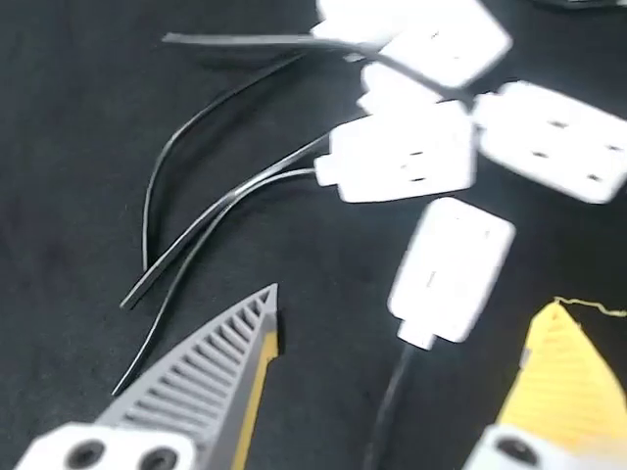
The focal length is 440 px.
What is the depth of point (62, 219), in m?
0.20
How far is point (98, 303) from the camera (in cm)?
19.5
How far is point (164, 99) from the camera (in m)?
0.20
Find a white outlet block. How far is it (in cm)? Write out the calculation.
Pixel: (451, 265)
Edges: (415, 346), (477, 207)
Size in the image = √((477 − 415)² + (346 − 207)²) = 152 px
Real size ≈ 6.2 cm
Distance from the camera = focal length × real size / size in the image = 440 × 6.2 / 152 = 17.9 cm
